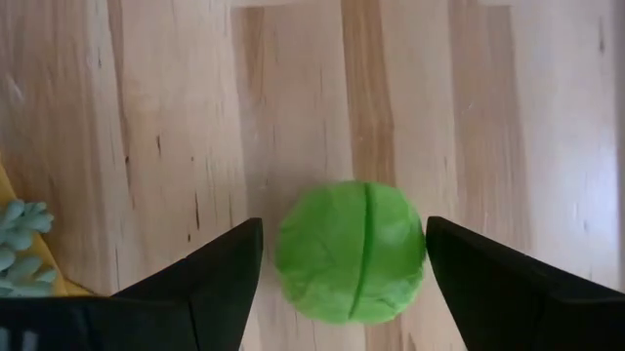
Query: Please report the distance between the lens and the round green produce at pixel <350, 253>.
Result: The camera is separated from the round green produce at pixel <350, 253> by 0.093 m.
Query: In the real world, how wide is the round green produce at pixel <350, 253>?
Result: The true width of the round green produce at pixel <350, 253> is 0.048 m.
